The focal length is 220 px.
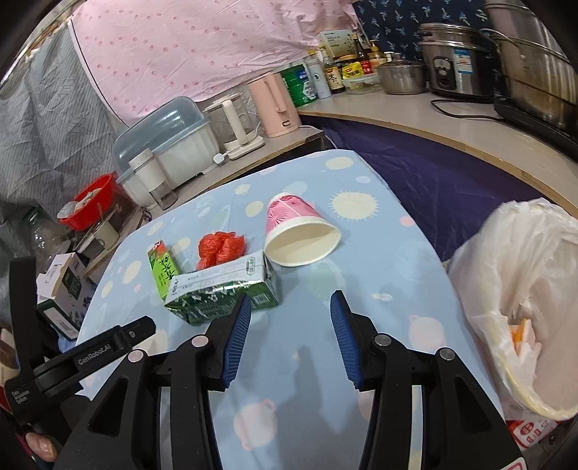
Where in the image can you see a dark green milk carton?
(224, 287)

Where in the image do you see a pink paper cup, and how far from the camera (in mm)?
[300, 231], 238 mm

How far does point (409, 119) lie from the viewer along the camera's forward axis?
38.9cm

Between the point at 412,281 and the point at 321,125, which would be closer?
the point at 412,281

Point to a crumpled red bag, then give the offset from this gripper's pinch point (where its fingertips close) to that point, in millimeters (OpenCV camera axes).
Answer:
[221, 247], offset (-91, -30, 153)

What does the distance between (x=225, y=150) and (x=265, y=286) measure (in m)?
0.721

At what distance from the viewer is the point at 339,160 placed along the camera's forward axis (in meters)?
0.402

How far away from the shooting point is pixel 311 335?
0.190 meters

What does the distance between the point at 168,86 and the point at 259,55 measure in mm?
415

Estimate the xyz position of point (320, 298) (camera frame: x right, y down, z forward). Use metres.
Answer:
(0.030, 0.054, 0.215)

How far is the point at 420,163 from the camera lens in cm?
47.4

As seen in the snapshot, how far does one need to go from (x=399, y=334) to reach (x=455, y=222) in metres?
0.462

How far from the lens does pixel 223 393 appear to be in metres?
0.169

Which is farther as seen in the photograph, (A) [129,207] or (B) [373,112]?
(A) [129,207]

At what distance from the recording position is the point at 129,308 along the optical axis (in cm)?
30.3

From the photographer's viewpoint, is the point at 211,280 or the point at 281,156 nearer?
the point at 211,280

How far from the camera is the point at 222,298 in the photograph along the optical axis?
206 mm

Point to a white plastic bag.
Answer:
(523, 289)

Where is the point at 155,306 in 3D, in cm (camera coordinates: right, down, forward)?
(-20.3, 9.5, 28.3)

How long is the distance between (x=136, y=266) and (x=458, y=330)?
20.87 inches

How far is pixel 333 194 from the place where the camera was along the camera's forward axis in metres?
0.326
